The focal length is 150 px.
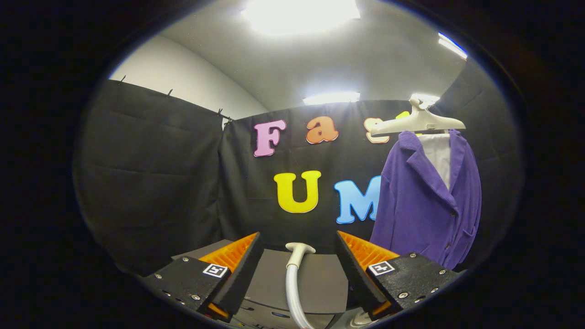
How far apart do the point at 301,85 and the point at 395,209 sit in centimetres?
264.0

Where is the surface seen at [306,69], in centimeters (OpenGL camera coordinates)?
(15.1, 175.1, -176.9)

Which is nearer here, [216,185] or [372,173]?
[372,173]

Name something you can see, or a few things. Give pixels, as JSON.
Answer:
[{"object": "white steamer hose", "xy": [292, 283]}]

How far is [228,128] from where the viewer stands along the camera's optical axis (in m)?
1.159

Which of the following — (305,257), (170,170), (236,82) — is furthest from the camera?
(236,82)

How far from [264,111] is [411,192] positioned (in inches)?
113.78

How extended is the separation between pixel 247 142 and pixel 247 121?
0.232 metres

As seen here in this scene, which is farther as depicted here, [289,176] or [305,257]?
[289,176]

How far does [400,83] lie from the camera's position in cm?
189.1

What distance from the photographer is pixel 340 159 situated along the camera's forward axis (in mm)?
933

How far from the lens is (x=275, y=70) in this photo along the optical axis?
1.695 m

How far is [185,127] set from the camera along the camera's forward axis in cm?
82.9

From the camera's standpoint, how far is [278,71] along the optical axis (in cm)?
173.5

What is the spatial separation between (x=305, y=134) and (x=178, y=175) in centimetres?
94.3

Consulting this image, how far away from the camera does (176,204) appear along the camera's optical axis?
27.48 inches

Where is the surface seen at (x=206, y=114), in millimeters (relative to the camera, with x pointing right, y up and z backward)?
(-775, 559, -1033)

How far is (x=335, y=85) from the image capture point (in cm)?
225.6
